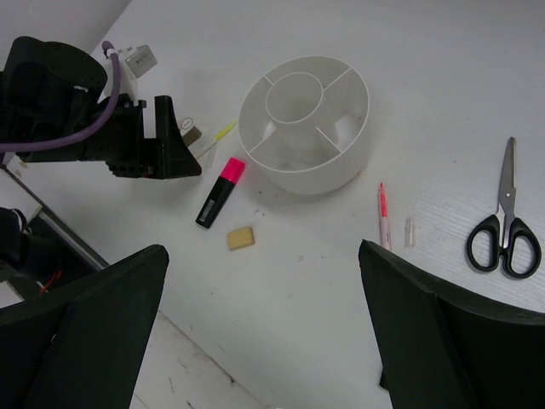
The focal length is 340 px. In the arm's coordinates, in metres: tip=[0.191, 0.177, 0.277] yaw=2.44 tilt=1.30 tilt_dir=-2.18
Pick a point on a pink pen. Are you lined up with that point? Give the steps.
Pink pen: at (385, 223)
Going straight down, the gripper lands at: (346, 310)
Gap right in the image ≈ 0.055 m
Gap up in the image ≈ 0.092 m
Image right, in the arm's axes = (cos(yaw), sin(yaw)) = (cos(2.44), sin(2.44)) = (-0.764, 0.645)
Image up, in the arm's axes = (-sin(yaw), cos(yaw)) = (-0.645, -0.764)
Move = gap right * image right + gap up * image up = 0.055 * (-0.764, 0.645) + 0.092 * (-0.645, -0.764) = (-0.101, -0.035) m
Target = tip + move = (0.191, 0.177) + (-0.101, -0.035) = (0.090, 0.142) m
Distance to move = sqrt((-0.101)^2 + (-0.035)^2) = 0.107 m
Lined up (within 0.02 m)? 0.107 >= 0.02, so no
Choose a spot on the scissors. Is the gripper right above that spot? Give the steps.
Scissors: at (504, 233)
Going straight down, the gripper lands at: (346, 310)
Gap right in the image ≈ 0.168 m
Gap up in the image ≈ 0.066 m
Image right, in the arm's axes = (cos(yaw), sin(yaw)) = (cos(2.44), sin(2.44)) = (-0.764, 0.645)
Image up, in the arm's axes = (-sin(yaw), cos(yaw)) = (-0.645, -0.764)
Move = gap right * image right + gap up * image up = 0.168 * (-0.764, 0.645) + 0.066 * (-0.645, -0.764) = (-0.171, 0.058) m
Target = tip + move = (0.191, 0.177) + (-0.171, 0.058) = (0.020, 0.235) m
Distance to move = sqrt((-0.171)^2 + 0.058^2) = 0.181 m
Lined up (within 0.02 m)? 0.181 >= 0.02, so no
